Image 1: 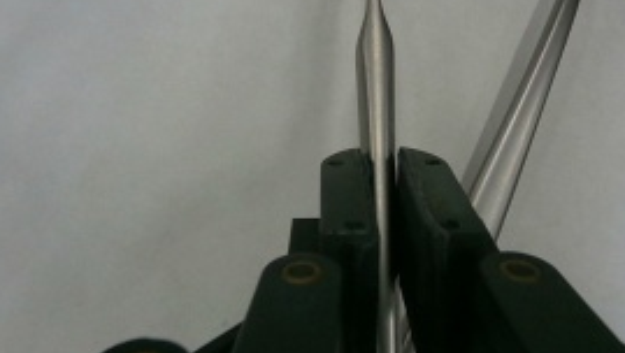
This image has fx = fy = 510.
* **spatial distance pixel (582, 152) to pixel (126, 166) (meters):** 0.123
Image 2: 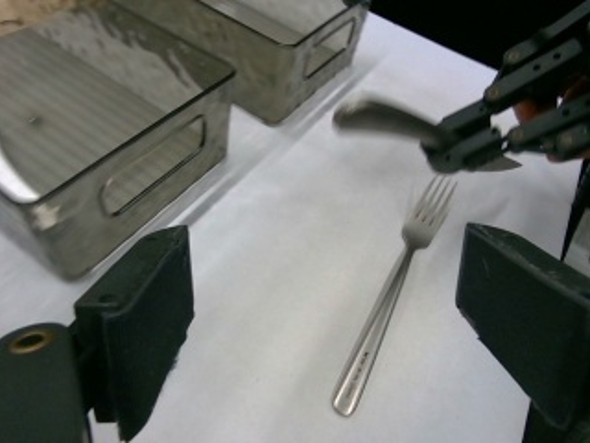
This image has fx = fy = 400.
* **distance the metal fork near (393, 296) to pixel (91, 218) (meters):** 0.193
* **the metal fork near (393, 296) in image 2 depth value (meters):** 0.272
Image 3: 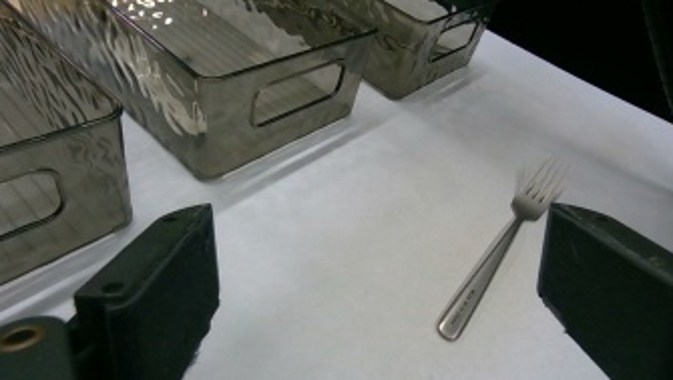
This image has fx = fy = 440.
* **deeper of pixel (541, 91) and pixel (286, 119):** pixel (541, 91)
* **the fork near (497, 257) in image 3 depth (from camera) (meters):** 0.292
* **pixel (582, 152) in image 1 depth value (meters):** 0.139
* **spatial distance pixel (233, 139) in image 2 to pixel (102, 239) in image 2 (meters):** 0.139
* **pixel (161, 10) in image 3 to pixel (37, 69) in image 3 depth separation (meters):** 0.168
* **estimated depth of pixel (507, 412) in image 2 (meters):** 0.238
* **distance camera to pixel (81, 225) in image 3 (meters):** 0.217
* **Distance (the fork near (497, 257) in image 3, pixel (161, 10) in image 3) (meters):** 0.376
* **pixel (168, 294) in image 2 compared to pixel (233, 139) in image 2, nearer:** pixel (168, 294) in image 2
